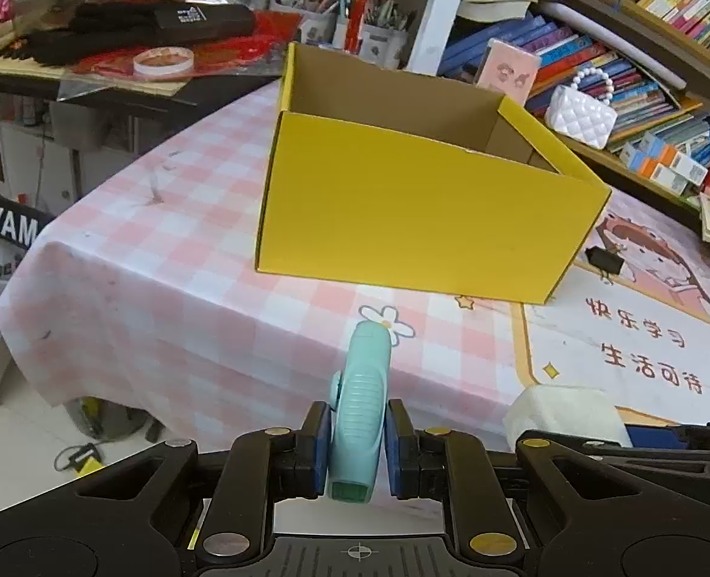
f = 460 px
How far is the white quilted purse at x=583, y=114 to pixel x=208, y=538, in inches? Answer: 33.4
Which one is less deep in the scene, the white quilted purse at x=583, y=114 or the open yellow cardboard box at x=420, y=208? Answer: open yellow cardboard box
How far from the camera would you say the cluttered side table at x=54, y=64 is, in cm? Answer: 53.5
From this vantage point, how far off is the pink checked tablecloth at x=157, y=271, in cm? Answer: 28.9
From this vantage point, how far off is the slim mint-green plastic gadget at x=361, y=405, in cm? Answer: 13.7
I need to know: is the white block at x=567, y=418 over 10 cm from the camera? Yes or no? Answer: yes
